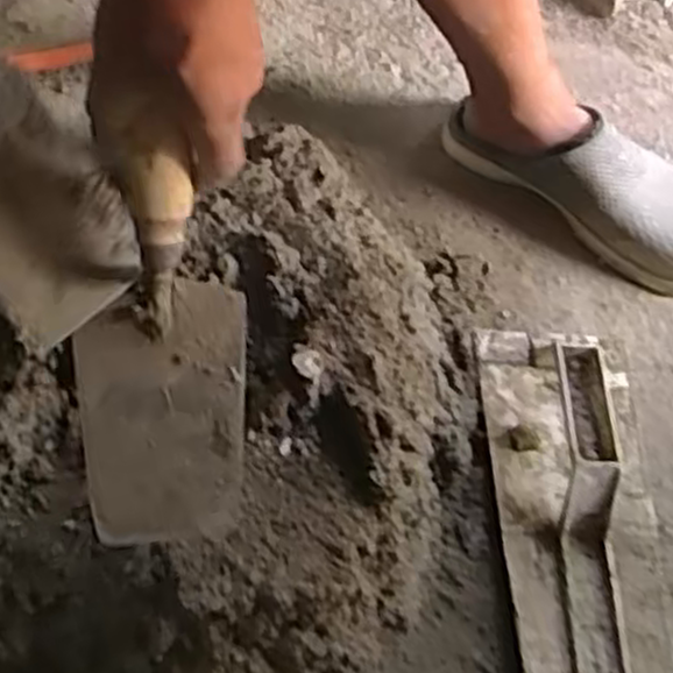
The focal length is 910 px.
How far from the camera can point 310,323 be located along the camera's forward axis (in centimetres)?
62.1

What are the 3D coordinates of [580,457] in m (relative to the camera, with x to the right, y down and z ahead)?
(0.153, 0.074, 0.607)

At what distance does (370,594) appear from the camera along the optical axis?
1.877 ft

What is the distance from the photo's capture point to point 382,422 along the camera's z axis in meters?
0.587

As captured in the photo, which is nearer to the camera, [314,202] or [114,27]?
[114,27]

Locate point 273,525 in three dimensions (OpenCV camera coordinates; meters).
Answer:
(-0.040, 0.112, 0.565)

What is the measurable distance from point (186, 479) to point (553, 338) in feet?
1.065

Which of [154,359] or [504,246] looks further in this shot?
[504,246]

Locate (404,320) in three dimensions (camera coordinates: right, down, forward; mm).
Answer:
(46, -13, 646)

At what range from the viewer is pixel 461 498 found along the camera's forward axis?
2.115 feet

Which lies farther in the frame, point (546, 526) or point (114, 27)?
point (546, 526)

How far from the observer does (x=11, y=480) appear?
1.955 feet

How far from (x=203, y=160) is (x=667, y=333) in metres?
0.432

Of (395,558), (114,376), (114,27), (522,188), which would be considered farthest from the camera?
(522,188)

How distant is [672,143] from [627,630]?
0.422 meters

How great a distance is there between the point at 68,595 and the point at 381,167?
1.441 feet

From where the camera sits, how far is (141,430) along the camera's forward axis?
506 mm

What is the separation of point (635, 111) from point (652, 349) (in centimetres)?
24.6

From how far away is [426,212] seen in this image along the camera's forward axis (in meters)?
0.775

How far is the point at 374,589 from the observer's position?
0.576 metres

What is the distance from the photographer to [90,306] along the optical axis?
47.8cm

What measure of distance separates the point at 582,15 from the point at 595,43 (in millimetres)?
35

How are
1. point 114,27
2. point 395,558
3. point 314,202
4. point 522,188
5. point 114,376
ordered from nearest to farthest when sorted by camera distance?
point 114,27 → point 114,376 → point 395,558 → point 314,202 → point 522,188
